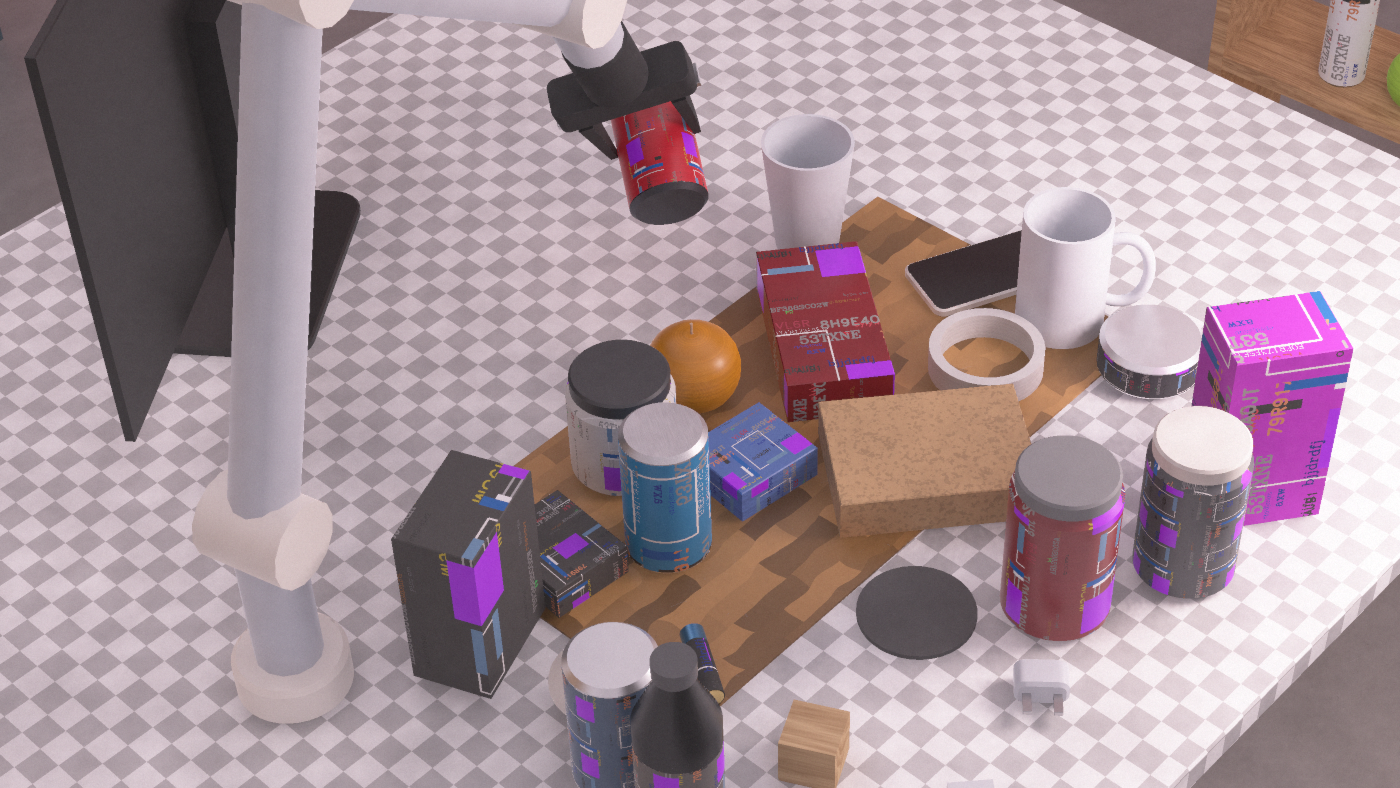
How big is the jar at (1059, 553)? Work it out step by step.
True size ≈ 15.2 cm
Endpoints: (1050, 639), (1073, 436)
Size in the image = √((1073 − 1050)² + (639 − 436)²) = 204 px
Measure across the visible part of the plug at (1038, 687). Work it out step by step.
True size ≈ 3.9 cm
Endpoints: (1013, 687), (1069, 687)
Size in the image = 1069 − 1013 = 56 px
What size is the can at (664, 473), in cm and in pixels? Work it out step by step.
True size ≈ 13.2 cm
Endpoints: (662, 402), (667, 572)
Size in the image = √((667 − 662)² + (572 − 402)²) = 170 px
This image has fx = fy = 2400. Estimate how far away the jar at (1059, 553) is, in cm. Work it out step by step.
Distance = focal length × true size / size in the image = 2400 × 15.2 / 204 = 178.8 cm
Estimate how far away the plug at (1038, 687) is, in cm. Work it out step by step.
Distance = focal length × true size / size in the image = 2400 × 3.9 / 56 = 167.1 cm
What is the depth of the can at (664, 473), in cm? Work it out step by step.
Distance = focal length × true size / size in the image = 2400 × 13.2 / 170 = 186.4 cm
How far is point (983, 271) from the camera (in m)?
2.042
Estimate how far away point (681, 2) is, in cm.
237.3
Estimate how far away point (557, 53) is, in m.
2.315
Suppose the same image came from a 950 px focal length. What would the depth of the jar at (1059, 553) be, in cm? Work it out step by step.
Distance = focal length × true size / size in the image = 950 × 15.2 / 204 = 70.8 cm
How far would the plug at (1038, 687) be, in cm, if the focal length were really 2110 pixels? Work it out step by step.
Distance = focal length × true size / size in the image = 2110 × 3.9 / 56 = 146.9 cm
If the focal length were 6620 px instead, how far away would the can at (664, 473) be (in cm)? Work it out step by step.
Distance = focal length × true size / size in the image = 6620 × 13.2 / 170 = 514.0 cm
